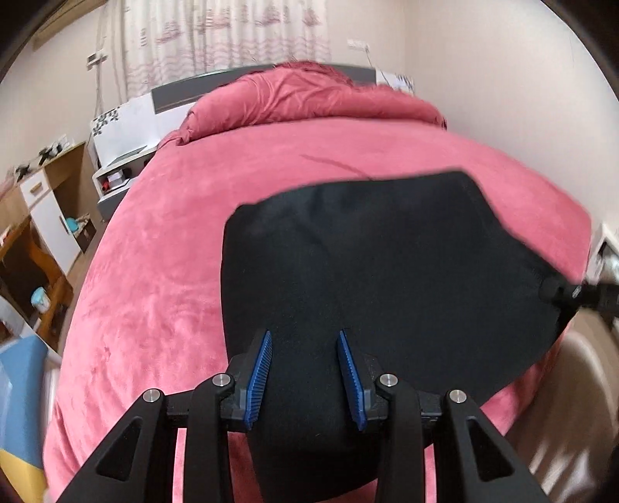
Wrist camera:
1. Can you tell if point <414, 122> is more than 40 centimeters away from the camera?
Yes.
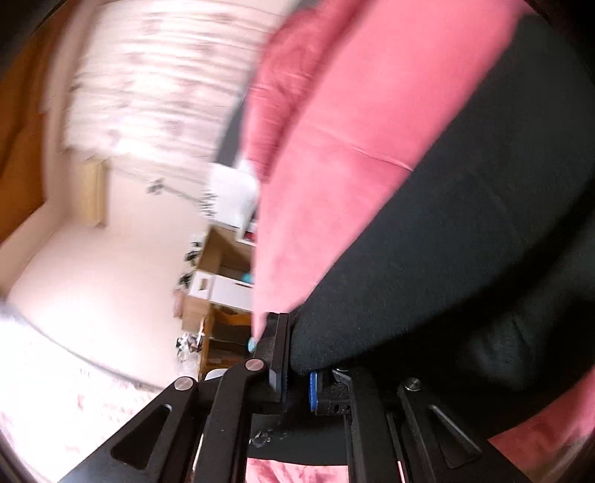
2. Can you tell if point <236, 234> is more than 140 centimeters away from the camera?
Yes.
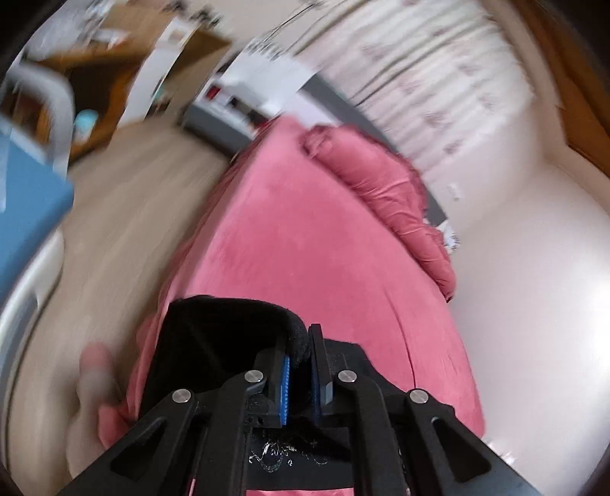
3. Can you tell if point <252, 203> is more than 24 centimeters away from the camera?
Yes.
